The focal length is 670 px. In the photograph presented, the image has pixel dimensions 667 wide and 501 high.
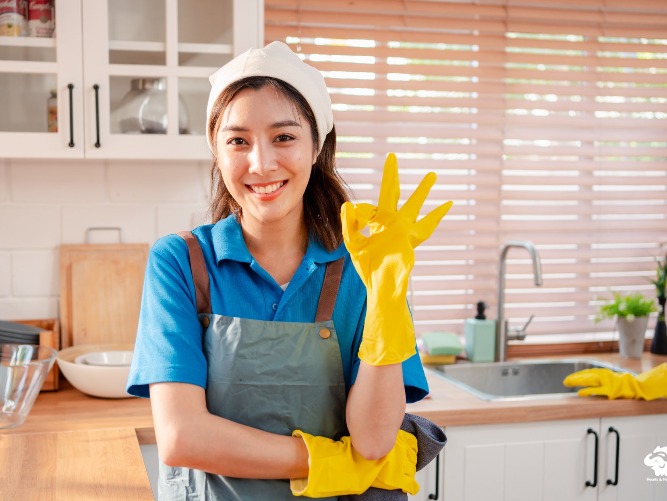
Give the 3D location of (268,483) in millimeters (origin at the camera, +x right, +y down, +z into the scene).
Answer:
(-114, 405, 1164)

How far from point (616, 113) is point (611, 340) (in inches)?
34.4

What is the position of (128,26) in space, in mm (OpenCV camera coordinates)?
(-565, -618, 1834)

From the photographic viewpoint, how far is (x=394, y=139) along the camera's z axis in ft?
7.89

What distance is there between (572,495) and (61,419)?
1408mm

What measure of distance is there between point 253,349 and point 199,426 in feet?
0.57

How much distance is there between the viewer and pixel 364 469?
1.14m

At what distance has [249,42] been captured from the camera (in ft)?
6.18

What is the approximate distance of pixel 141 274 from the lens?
209 centimetres

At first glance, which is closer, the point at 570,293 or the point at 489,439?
the point at 489,439

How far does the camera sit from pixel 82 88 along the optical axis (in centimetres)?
179

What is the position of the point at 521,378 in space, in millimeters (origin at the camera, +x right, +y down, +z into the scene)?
(663, 449, 2372)

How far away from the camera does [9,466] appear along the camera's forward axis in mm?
1337

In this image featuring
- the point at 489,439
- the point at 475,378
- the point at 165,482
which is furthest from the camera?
the point at 475,378

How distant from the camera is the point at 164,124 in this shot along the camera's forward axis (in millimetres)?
1860

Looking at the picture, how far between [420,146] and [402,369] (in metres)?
1.36

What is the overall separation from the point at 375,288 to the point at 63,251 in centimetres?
130

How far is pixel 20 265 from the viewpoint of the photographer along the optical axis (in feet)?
6.74

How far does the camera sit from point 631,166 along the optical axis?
259cm

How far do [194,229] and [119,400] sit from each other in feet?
2.46

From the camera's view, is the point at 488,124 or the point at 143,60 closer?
the point at 143,60

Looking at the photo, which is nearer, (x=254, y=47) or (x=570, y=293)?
(x=254, y=47)

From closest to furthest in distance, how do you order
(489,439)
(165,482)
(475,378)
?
1. (165,482)
2. (489,439)
3. (475,378)
